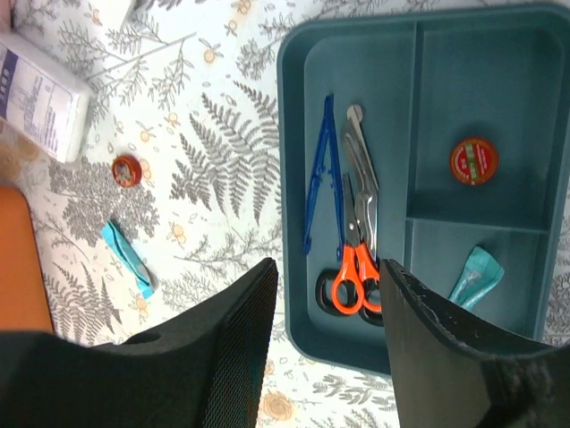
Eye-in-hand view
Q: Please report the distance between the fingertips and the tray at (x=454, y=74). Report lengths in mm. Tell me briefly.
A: I'd put it at 137 mm.
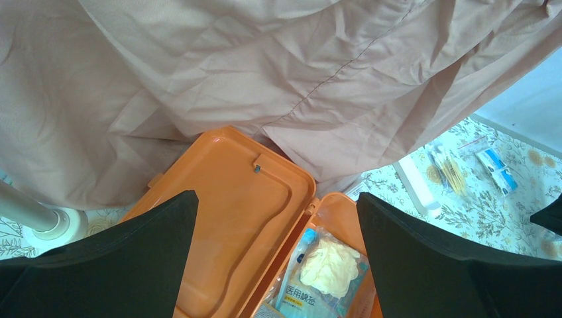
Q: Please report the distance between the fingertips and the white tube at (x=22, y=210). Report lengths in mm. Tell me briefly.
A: I'd put it at 270 mm.
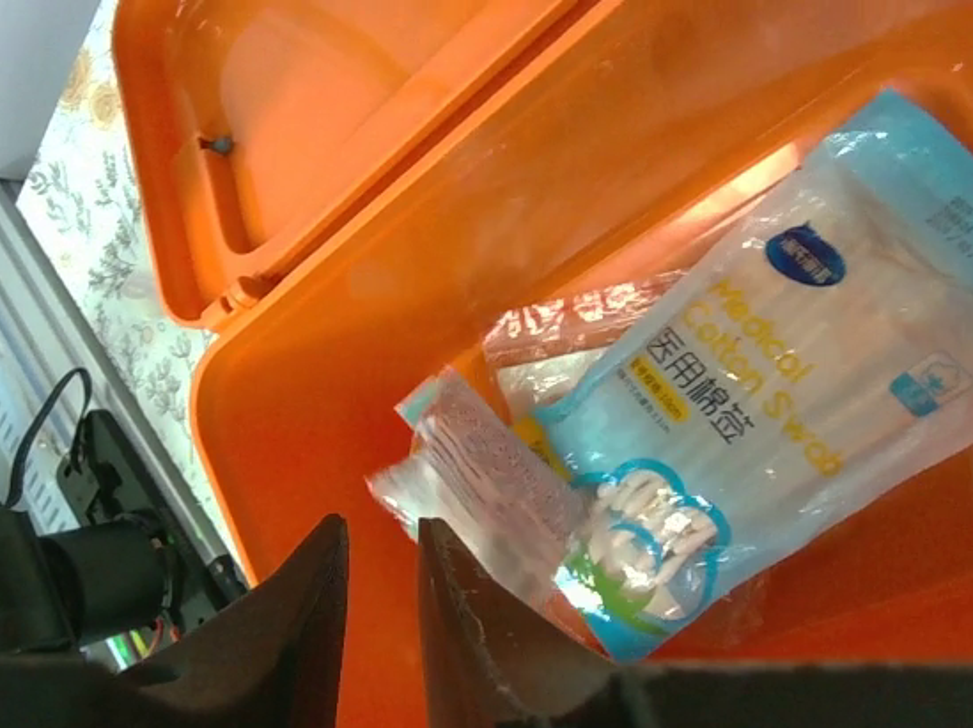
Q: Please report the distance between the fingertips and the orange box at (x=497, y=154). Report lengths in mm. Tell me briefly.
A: I'd put it at 97 mm.
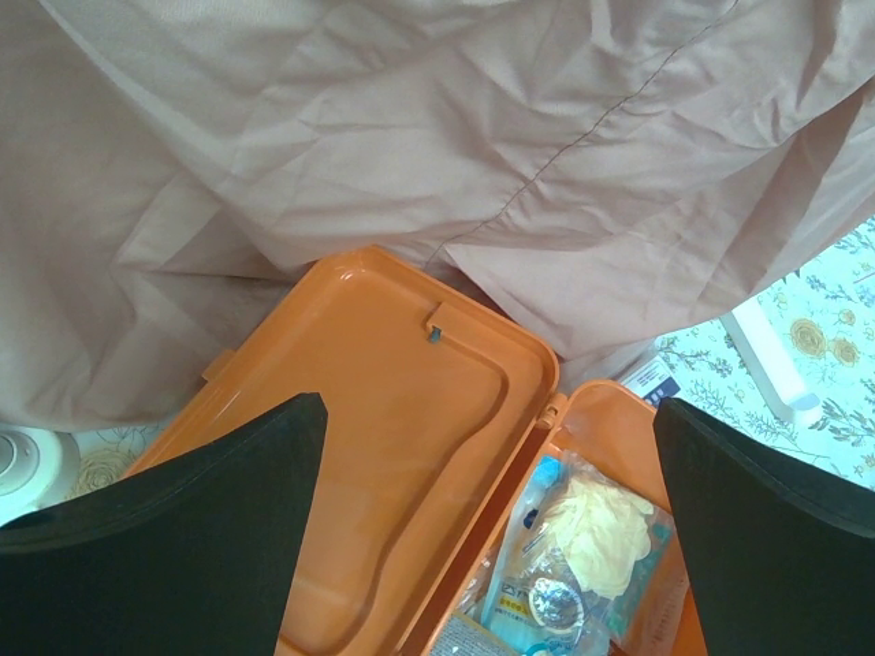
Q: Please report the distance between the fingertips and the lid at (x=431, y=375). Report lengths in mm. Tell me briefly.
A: I'd put it at 194 mm.
